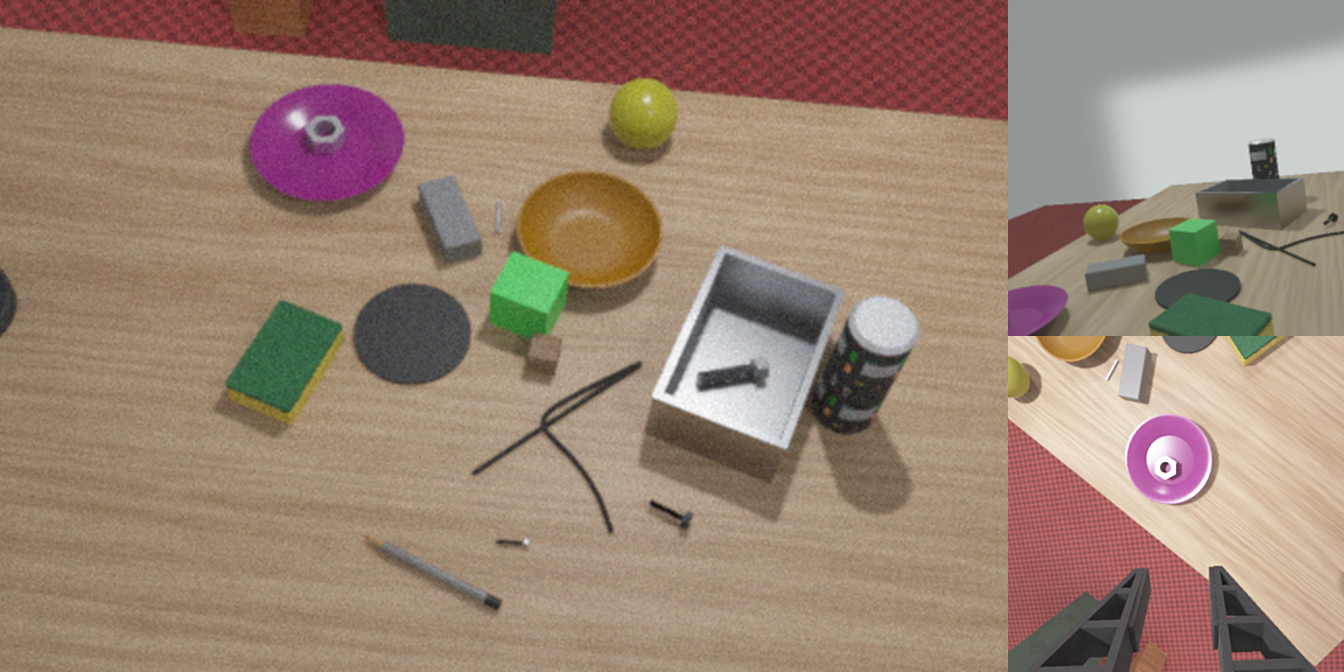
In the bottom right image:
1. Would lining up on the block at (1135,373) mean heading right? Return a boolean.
False
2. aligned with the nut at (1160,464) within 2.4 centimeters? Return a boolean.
False
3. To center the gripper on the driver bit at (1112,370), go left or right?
Left, no doubt.
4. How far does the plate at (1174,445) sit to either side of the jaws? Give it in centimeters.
2.6 centimeters to the left, more or less.
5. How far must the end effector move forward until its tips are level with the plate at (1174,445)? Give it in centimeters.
30.8 centimeters forward.
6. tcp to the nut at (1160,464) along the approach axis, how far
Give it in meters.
It's 0.289 meters.
